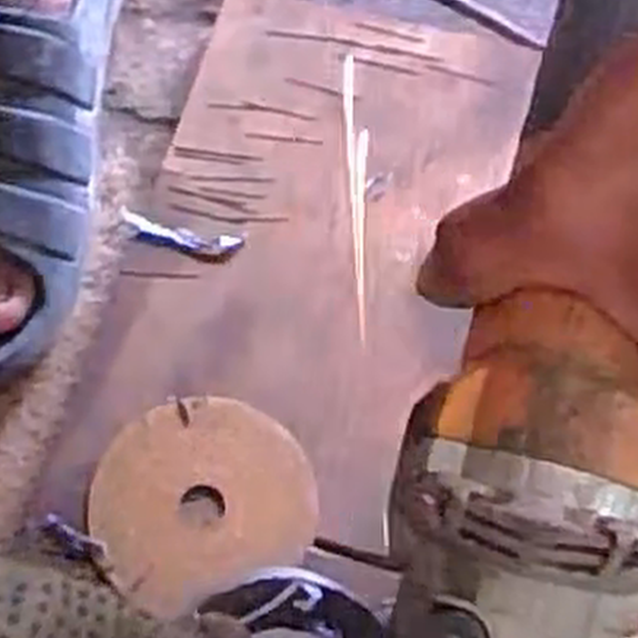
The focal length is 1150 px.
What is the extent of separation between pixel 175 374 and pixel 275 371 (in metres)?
0.037

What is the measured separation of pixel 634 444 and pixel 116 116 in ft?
0.954

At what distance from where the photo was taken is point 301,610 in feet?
1.158

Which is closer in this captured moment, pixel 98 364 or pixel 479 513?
pixel 479 513

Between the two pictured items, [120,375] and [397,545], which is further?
[120,375]

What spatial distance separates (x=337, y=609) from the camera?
35.5 centimetres

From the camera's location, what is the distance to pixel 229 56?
487 mm

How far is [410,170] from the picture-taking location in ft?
1.508

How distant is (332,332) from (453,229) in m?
0.137

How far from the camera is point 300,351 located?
1.429 feet

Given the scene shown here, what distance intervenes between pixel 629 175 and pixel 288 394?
0.187 meters

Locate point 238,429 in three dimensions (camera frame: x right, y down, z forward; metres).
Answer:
(-0.029, 0.040, 0.419)

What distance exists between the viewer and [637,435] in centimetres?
28.4

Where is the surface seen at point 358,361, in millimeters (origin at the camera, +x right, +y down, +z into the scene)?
(15, 16, 430)

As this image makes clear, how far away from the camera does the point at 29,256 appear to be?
0.428m

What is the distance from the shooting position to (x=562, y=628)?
0.297 meters

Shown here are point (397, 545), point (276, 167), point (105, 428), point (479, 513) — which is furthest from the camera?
point (276, 167)

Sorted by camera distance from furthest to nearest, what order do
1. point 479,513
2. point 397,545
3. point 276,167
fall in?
point 276,167
point 397,545
point 479,513

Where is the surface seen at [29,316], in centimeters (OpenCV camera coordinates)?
(-10.8, -0.1, 42.7)

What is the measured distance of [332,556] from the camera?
397 millimetres

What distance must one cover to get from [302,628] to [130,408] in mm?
114

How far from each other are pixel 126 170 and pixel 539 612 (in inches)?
10.64

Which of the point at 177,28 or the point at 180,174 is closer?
the point at 180,174
